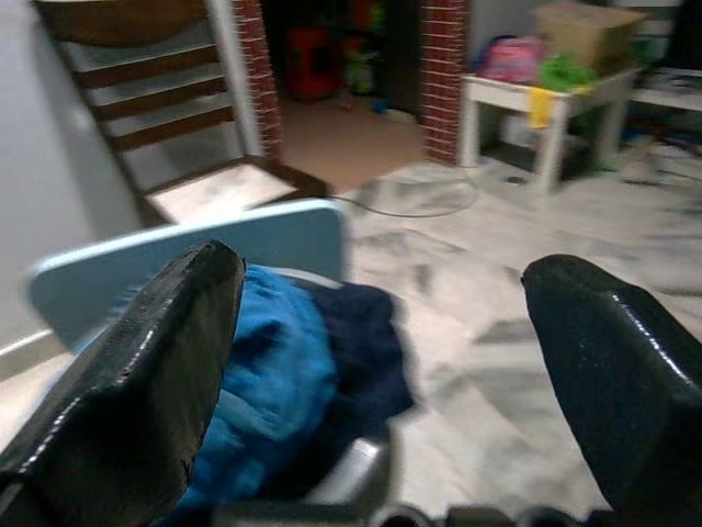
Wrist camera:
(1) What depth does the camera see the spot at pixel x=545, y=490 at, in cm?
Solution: roughly 84.6 cm
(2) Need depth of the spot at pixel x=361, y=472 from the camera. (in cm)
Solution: roughly 31.6 cm
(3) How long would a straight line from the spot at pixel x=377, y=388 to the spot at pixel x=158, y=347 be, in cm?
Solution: roughly 32.6 cm
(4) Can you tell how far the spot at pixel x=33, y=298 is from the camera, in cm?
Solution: roughly 49.8 cm
